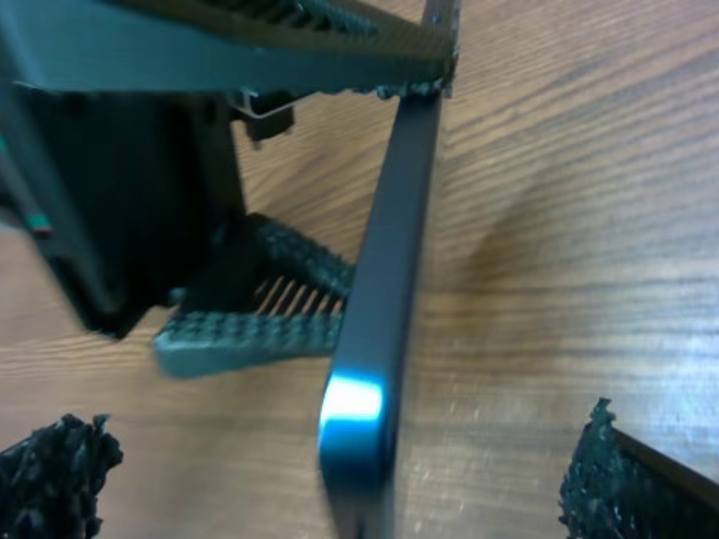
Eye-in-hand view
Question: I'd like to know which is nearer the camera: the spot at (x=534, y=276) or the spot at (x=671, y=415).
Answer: the spot at (x=671, y=415)

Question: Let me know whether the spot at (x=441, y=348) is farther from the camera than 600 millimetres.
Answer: nope

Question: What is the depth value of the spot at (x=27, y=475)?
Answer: 70 millimetres

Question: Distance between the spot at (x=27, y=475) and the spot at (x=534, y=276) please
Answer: 226 millimetres

